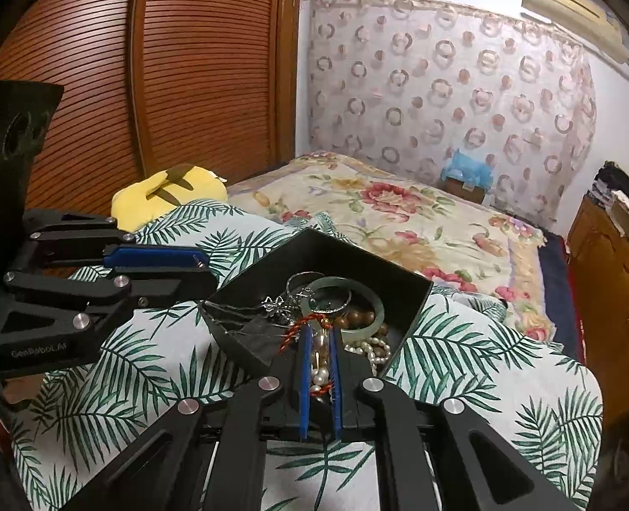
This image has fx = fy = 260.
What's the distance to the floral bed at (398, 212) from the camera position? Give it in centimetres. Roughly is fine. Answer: Roughly 99 centimetres from the viewpoint.
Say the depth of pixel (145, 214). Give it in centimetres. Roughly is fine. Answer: Close to 55 centimetres.
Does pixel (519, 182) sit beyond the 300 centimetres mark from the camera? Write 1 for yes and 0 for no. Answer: 0
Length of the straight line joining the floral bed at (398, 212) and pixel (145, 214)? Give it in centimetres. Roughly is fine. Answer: Roughly 88 centimetres in a straight line.
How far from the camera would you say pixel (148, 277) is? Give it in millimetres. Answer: Looks like 101 millimetres.
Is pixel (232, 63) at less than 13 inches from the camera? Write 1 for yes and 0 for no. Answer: 0
